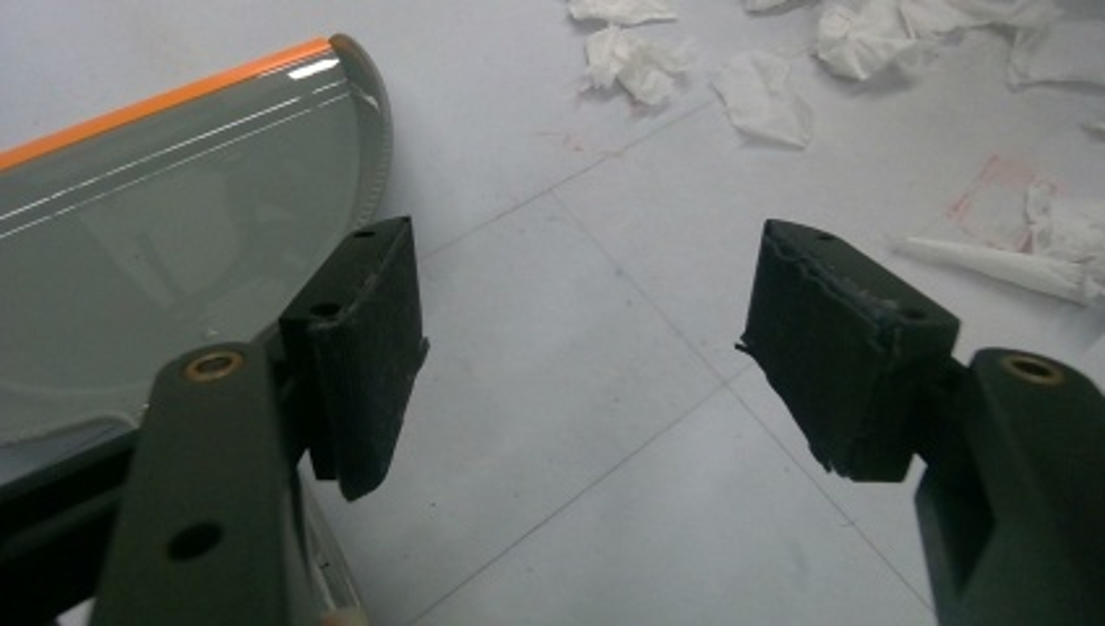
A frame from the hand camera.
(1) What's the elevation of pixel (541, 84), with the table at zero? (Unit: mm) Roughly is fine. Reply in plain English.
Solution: Measured up from the table, pixel (541, 84) is at 0mm.
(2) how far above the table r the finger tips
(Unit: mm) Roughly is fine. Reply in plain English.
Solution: The fingertips are 68mm off the table.
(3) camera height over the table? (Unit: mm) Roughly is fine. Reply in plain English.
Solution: The camera is 161mm above the table.
